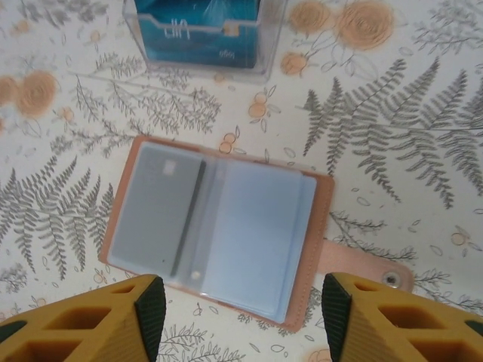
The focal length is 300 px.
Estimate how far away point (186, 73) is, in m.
0.243
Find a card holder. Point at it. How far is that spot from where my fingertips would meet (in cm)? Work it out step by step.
Where the fingertips would meet: pixel (244, 288), depth: about 9.4 cm
Card holder: pixel (229, 228), depth: about 20.5 cm
Forward = object depth - fingertip depth = 20.5 - 9.4 = 11.1 cm
Right of the fingertips: about -1.0 cm
Down from the fingertips: about -0.1 cm
Total distance = sqrt(forward^2 + right^2 + down^2) = sqrt(11.1^2 + (-1.0)^2 + (-0.1)^2) = 11.1 cm
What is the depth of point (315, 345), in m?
0.190
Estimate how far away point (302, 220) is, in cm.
19.4
